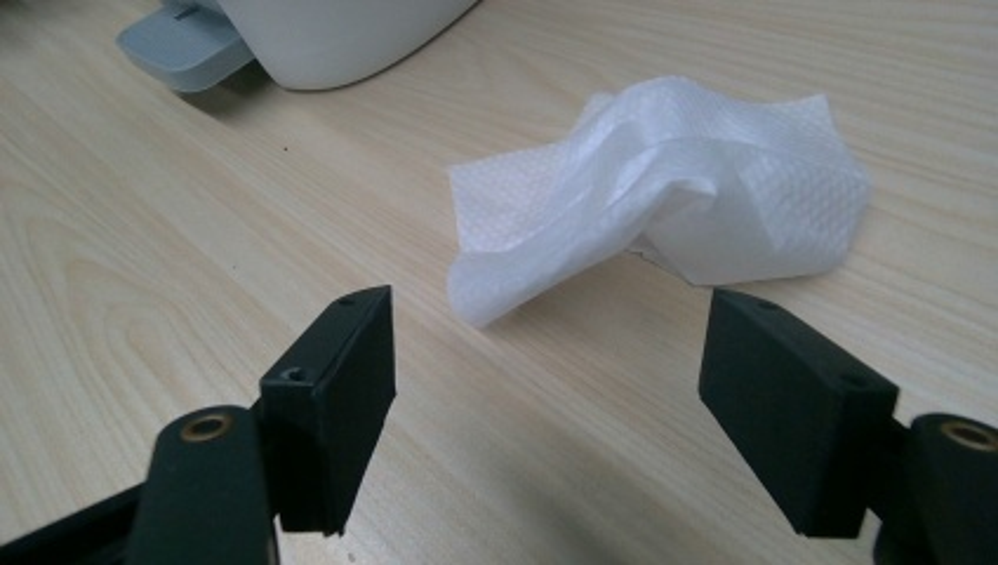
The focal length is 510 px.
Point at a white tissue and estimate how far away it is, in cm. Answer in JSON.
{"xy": [712, 182], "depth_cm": 10.9}
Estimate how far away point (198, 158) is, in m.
0.226
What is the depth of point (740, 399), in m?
0.086
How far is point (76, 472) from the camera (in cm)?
15.4
